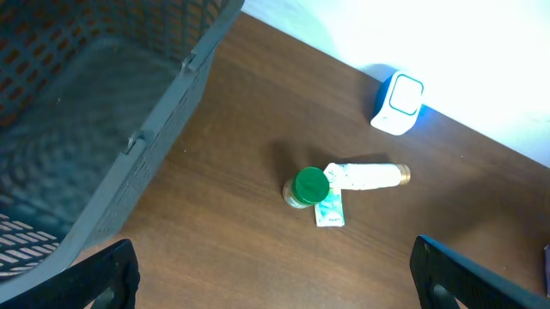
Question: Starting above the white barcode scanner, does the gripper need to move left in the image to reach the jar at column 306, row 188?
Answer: yes

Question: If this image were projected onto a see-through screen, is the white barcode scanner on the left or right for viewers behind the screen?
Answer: left

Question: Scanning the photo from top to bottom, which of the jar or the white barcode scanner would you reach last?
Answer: the jar

